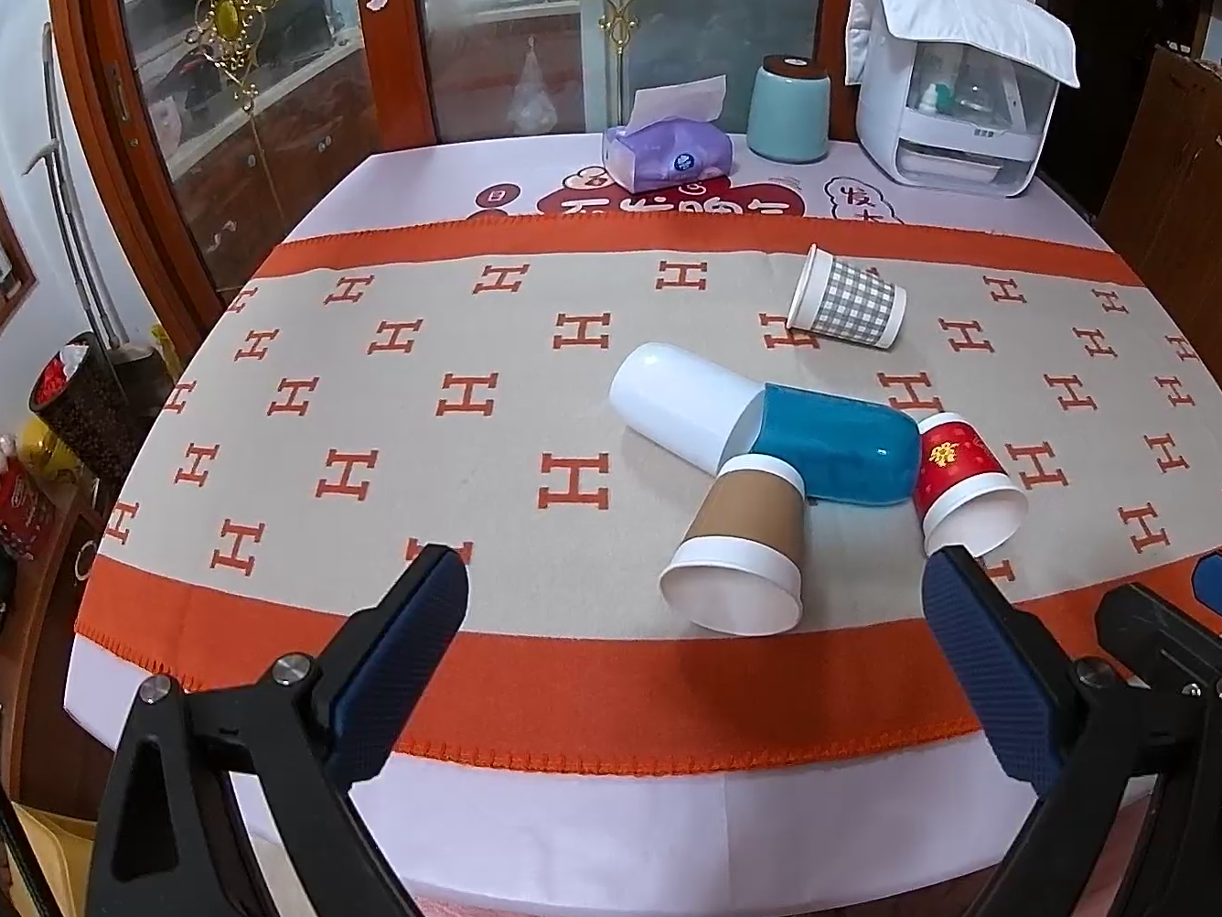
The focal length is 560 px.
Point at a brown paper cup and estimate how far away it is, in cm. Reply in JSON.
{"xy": [730, 577], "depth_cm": 26.3}
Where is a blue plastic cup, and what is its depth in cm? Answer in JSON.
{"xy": [857, 453], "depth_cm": 32.1}
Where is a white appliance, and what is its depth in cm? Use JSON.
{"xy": [959, 69], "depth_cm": 57.6}
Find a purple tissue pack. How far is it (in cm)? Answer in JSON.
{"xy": [669, 152], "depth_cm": 61.5}
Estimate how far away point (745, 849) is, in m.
0.211
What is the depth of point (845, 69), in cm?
70.7
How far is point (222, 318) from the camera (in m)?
0.469
